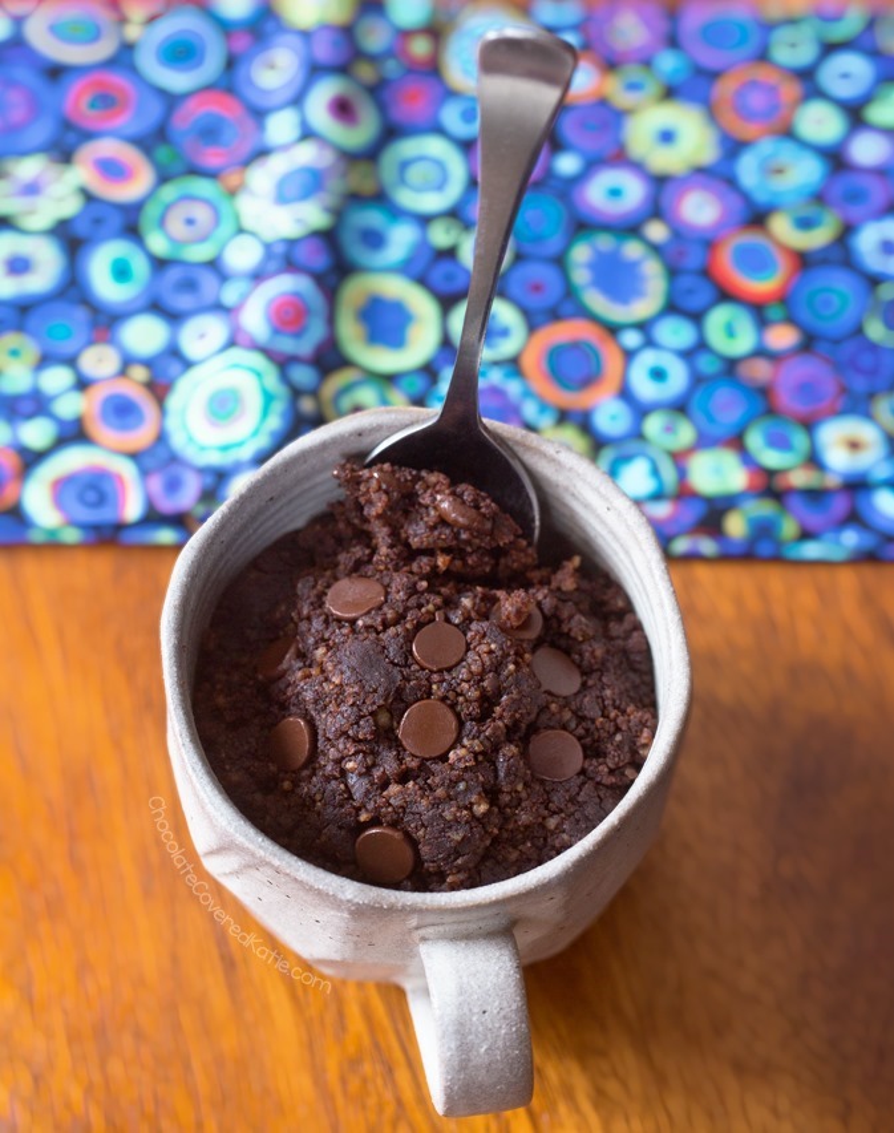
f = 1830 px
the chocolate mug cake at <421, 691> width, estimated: 7.4 cm
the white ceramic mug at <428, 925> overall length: 12.5 cm
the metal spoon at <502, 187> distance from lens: 31.8 cm
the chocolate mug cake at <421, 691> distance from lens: 33.2 cm
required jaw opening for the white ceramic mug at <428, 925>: 8.7 cm
